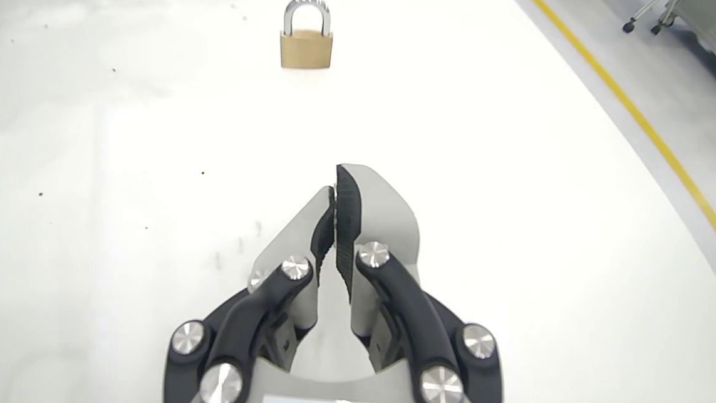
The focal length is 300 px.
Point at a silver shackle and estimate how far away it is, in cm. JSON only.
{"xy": [300, 0], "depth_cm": 22.8}
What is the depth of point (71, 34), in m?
0.274
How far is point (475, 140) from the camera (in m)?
0.251
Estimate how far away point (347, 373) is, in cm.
15.8
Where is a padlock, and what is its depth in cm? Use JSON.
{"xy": [303, 48], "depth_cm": 25.7}
